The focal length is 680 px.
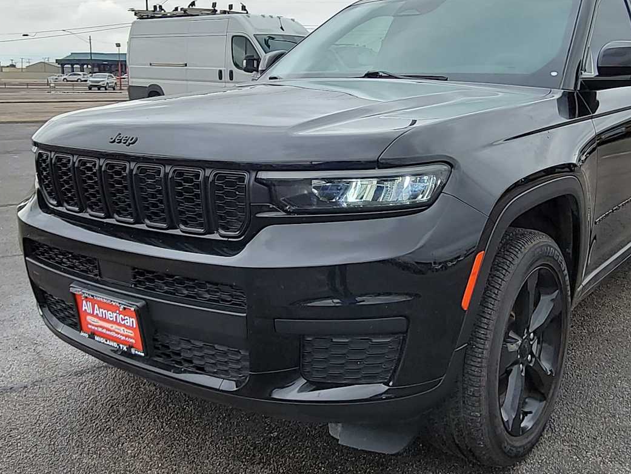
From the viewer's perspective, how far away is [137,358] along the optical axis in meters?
2.20

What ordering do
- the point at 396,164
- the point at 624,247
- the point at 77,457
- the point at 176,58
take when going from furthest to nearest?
1. the point at 176,58
2. the point at 624,247
3. the point at 77,457
4. the point at 396,164

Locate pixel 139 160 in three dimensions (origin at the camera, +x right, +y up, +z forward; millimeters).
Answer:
(-537, 235, 2100)

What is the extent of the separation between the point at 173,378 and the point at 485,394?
0.96m

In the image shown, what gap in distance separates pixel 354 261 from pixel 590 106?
1.54 m

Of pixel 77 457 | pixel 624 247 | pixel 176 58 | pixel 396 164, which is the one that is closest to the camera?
pixel 396 164

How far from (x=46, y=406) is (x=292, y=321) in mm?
1586

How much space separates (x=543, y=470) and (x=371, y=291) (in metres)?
1.12

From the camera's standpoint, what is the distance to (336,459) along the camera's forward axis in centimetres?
248

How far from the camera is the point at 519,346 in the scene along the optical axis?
233 centimetres

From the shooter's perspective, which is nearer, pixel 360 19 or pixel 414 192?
pixel 414 192

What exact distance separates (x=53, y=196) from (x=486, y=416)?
5.55 ft

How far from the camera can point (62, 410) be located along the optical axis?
114 inches

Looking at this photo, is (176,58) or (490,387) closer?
(490,387)

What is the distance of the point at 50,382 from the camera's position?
124 inches

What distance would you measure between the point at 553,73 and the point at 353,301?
151 cm

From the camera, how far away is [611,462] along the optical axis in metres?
2.42

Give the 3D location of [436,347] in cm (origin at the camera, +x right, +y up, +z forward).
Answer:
(34, -31, 190)

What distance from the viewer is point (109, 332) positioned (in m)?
2.26

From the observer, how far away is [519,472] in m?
2.37

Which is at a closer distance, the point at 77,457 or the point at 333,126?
the point at 333,126

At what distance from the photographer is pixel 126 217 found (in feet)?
7.14

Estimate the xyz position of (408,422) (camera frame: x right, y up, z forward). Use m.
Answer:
(0.29, -0.57, 2.10)
